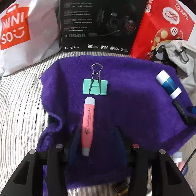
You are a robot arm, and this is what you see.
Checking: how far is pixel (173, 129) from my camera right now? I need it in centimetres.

14.2 cm

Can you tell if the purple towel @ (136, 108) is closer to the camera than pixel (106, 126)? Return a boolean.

false

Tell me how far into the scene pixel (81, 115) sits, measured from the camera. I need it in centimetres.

14.0 cm

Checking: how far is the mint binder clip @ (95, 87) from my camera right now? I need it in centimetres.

15.8 cm

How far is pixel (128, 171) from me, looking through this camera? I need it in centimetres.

9.8 cm

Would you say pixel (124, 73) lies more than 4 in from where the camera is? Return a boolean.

true

